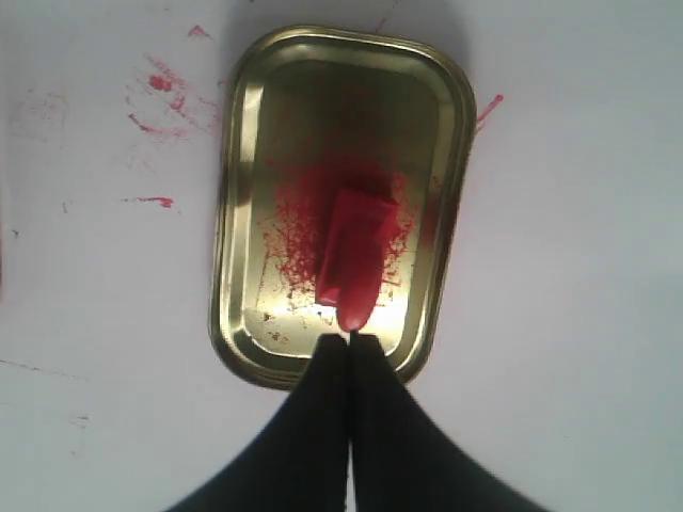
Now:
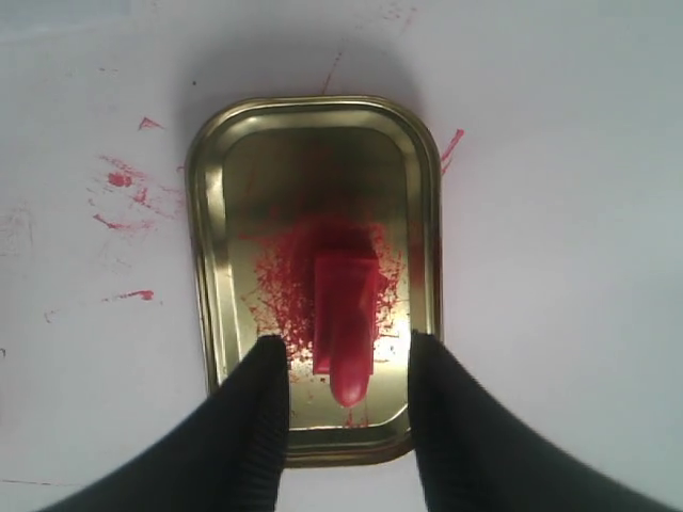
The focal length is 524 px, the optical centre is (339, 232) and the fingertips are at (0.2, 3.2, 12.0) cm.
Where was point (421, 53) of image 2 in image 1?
[478, 11]
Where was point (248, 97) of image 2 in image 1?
[303, 22]
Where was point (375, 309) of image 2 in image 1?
[384, 255]
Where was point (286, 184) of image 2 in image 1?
[321, 117]
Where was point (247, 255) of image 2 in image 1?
[270, 181]
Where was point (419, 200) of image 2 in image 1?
[447, 156]
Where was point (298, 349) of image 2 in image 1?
[301, 280]
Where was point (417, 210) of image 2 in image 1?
[442, 167]
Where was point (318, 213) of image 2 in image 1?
[346, 152]
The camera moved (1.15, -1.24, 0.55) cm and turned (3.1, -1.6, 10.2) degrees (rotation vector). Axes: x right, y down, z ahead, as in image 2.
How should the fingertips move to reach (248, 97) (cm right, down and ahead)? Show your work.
Same point in image 1: (303, 22)
Lens distortion: small
With the camera's turn undone = (303, 22) rotated by (-3.1, 1.6, -10.2) degrees = (285, 63)
Disparity in x = 285 - 248 = 37 px
Pixels from centre = 285 - 339 = -54 px
Depth = (focal length × move right - pixels from centre × move ahead) / disparity = (524 × 1.15 - (-54) × 0.55) / 37 = (602.6 - (-29.7)) / 37 = 632.3 / 37 = 17.1 cm
Right of the camera = (x - centre x) × depth / focal length = (248 - 339) × 17.1 / 524 = -3.0 cm
Down from the camera = (y - centre y) × depth / focal length = (97 - 232) × 17.1 / 524 = -4.4 cm
From the fingertips = (right, down, depth) - fingertips = (-3.0, -4.4, 17.1) - (0.2, 3.2, 12.0) = (-3.2, -7.6, 5.1) cm
Between the fingers? no
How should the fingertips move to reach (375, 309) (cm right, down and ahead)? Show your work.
Same point in image 1: (384, 255)
Lens distortion: small
With the camera's turn undone = (384, 255) rotated by (-3.1, 1.6, -10.2) degrees = (405, 274)
Disparity in y = 274 - 309 = -35 px
Pixels from centre = 274 - 232 = 42 px
Depth = (focal length × move down - pixels from centre × move ahead) / disparity = (524 × (-1.24) - 42 × 0.55) / (-35) = (-649.76 - 23.1) / (-35) = -672.86 / (-35) = 19.2 cm
Right of the camera = (x - centre x) × depth / focal length = (375 - 339) × 19.2 / 524 = 1.3 cm
Down from the camera = (y - centre y) × depth / focal length = (309 - 232) × 19.2 / 524 = 2.8 cm
From the fingertips = (right, down, depth) - fingertips = (1.3, 2.8, 19.2) - (0.2, 3.2, 12.0) = (1.1, -0.4, 7.2) cm
Between the fingers? no
